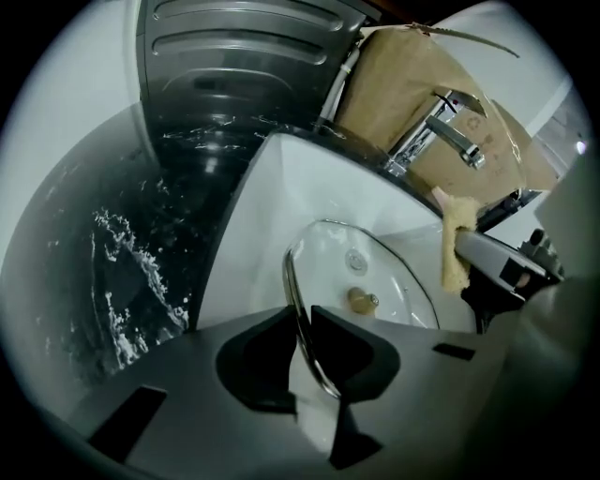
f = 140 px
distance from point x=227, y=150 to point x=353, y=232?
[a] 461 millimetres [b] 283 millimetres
[b]
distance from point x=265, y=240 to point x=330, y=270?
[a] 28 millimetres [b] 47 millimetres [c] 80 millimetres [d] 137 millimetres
[d]
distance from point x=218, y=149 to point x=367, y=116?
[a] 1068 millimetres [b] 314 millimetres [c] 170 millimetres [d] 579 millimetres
[b]
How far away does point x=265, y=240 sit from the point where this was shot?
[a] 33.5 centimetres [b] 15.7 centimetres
[b]
